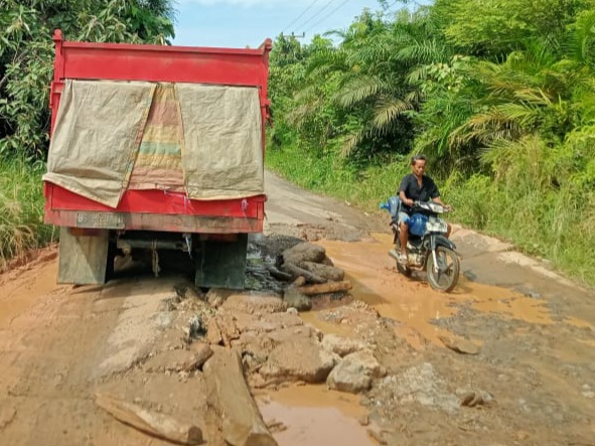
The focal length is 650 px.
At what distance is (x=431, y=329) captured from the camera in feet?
20.8

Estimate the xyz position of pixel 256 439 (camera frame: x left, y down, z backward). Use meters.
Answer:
(0.23, 1.20, -3.59)

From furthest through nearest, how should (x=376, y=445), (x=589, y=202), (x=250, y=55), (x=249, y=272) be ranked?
(x=589, y=202) → (x=249, y=272) → (x=250, y=55) → (x=376, y=445)

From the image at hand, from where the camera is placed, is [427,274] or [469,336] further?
[427,274]

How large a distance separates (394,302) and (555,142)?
5.29m

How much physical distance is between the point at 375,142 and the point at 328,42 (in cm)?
1082

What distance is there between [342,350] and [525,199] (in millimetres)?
6155

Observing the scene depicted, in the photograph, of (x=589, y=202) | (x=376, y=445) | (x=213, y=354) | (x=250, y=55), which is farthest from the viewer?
(x=589, y=202)

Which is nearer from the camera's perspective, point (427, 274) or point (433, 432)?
point (433, 432)

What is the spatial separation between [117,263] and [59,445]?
4.37 meters

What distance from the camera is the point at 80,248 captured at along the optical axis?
20.8 feet

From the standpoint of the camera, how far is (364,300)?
24.0 ft

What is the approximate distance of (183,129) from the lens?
19.5 ft

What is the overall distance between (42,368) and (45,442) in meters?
1.00

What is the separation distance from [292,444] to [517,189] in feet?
26.0

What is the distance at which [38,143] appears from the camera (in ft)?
32.6

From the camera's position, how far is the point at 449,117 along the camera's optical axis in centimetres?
1315

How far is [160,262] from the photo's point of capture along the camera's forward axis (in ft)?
25.0

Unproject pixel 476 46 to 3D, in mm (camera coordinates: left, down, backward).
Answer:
(-3913, -3859, -14529)

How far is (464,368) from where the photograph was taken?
5167mm

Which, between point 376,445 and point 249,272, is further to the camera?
point 249,272

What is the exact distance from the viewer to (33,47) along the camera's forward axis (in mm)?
9747

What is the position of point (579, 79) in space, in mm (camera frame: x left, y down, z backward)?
(-4520, -2315, -10770)
